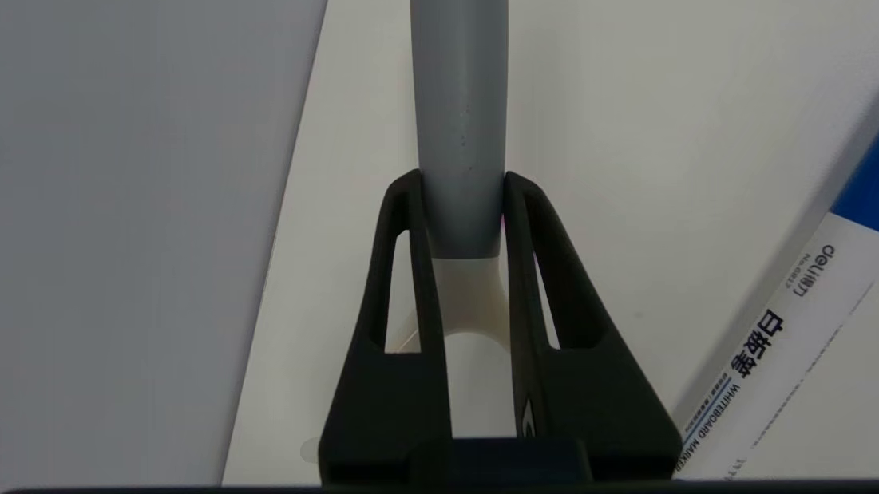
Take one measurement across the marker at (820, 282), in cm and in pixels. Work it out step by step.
Real span: about 2.0 cm
Edge pixels: (794, 265), (856, 307)
Span in pixels = sqrt((856 - 794)^2 + (307 - 265)^2) = 75 px
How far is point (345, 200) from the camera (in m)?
0.228
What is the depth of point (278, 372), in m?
0.258
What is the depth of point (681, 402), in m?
0.162
